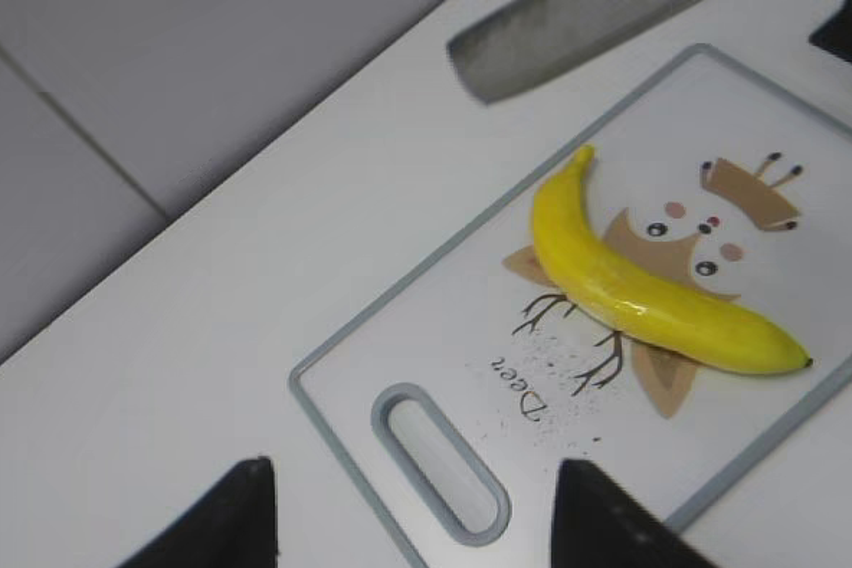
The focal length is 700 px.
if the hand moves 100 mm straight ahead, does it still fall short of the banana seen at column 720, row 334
Yes.
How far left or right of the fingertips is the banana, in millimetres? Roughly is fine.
164 mm right.
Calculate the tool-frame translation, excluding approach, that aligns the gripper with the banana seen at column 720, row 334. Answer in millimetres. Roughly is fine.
164 mm right, 63 mm down.
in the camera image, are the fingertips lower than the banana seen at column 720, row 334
Yes.
